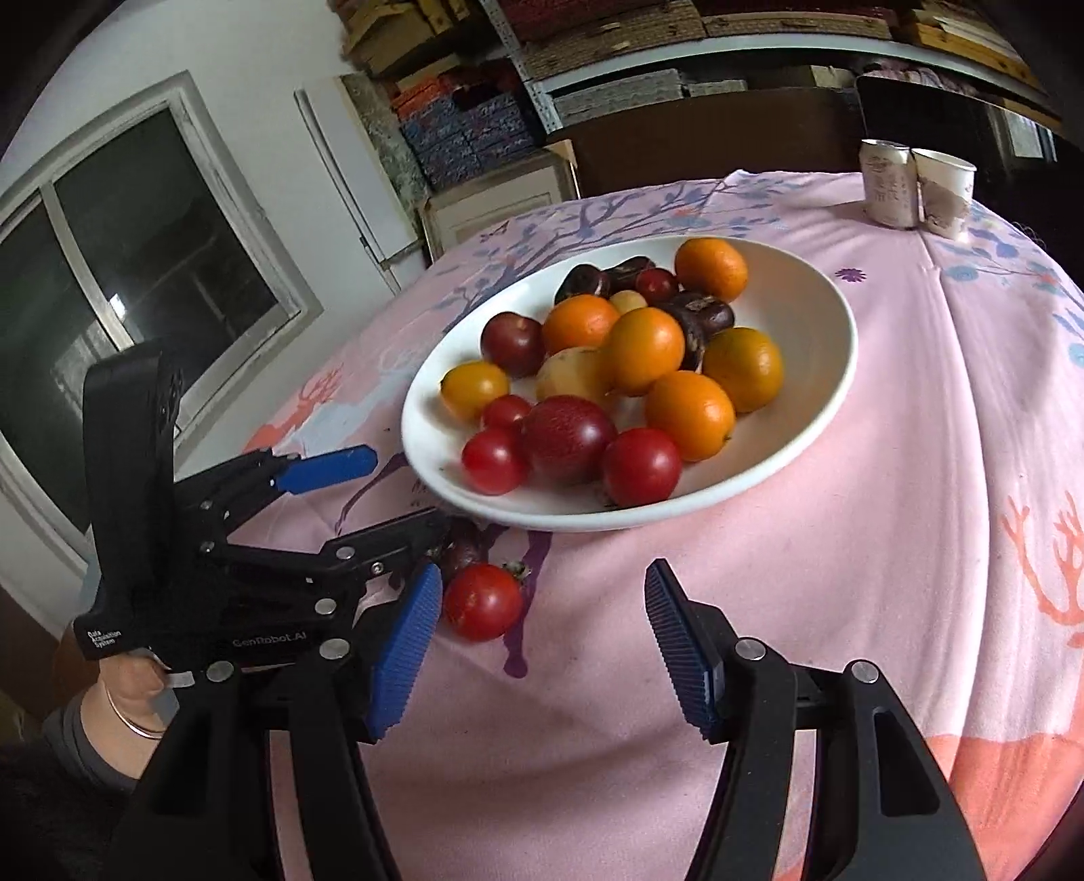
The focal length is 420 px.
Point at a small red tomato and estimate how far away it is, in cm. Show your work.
Position in the image: (483, 600)
Endpoints: (456, 576), (509, 628)
Size in pixels = √((509 − 456)² + (628 − 576)²) = 74 px
True size ≈ 2.7 cm
Distance = focal length × true size / size in pixels = 420 × 2.7 / 74 = 15.3 cm
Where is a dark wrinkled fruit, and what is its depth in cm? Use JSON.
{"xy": [585, 280], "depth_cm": 26.1}
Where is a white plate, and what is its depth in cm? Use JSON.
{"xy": [788, 298], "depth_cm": 20.1}
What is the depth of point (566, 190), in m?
1.076
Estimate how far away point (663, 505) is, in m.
0.127
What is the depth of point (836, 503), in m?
0.135
